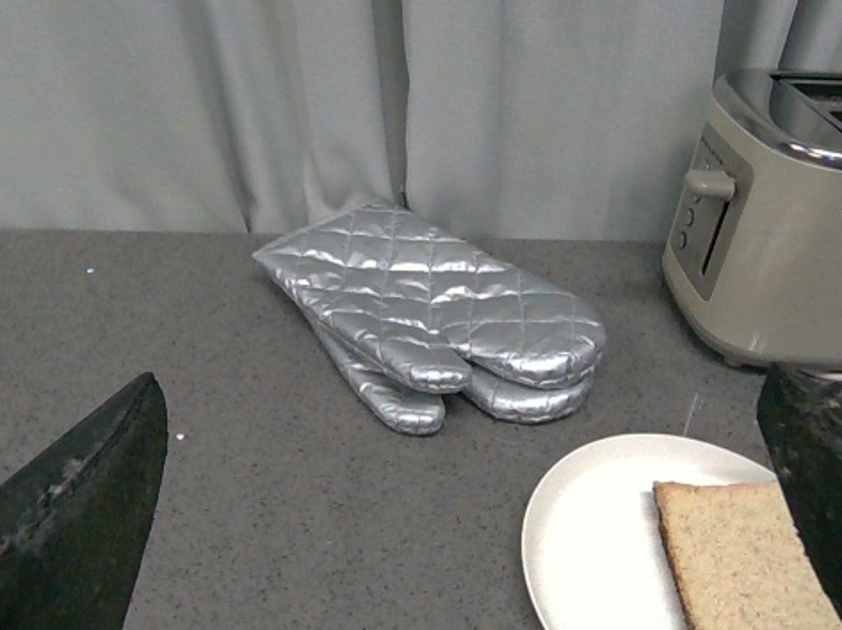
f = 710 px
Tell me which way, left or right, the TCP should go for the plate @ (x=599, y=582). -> right
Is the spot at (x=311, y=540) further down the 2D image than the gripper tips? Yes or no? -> yes
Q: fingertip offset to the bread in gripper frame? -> 17.9 centimeters right / 26.6 centimeters down / 13.7 centimeters forward
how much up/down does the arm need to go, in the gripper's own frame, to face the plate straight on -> 27.9 centimeters down
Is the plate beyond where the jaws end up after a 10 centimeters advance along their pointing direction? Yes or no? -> yes
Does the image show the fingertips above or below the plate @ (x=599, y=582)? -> above
